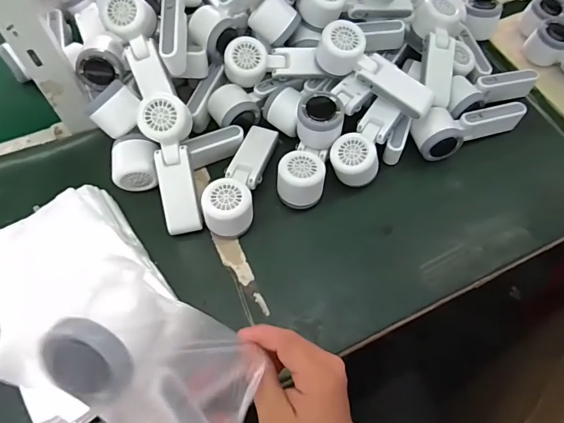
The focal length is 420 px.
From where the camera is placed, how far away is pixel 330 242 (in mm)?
531

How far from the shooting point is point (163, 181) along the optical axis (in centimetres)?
51.3

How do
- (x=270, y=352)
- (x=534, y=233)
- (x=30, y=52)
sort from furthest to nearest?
(x=534, y=233)
(x=30, y=52)
(x=270, y=352)

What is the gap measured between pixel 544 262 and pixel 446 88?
32.17 inches

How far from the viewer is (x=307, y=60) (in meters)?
0.56

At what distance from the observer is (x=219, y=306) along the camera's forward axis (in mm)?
494

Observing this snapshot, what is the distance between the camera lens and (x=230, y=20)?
56.1 cm

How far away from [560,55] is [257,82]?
478 millimetres

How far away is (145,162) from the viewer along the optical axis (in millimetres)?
521

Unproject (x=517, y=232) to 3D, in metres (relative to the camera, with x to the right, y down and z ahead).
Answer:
(0.301, 0.026, 0.531)

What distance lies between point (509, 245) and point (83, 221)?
1.679 feet

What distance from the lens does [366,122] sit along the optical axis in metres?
0.55

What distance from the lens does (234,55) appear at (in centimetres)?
54.8

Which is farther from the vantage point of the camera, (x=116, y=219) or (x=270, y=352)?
(x=116, y=219)

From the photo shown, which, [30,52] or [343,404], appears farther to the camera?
[30,52]

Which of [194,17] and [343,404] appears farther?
[194,17]

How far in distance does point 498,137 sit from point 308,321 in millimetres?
376

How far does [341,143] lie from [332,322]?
0.22 m

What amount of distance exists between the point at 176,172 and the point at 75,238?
132 mm

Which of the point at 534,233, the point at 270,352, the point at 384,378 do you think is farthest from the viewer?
the point at 384,378

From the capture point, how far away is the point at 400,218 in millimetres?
540

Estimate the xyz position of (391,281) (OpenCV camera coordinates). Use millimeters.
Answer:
(131, 82, 507)

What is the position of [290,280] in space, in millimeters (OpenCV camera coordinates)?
(11, 81, 512)
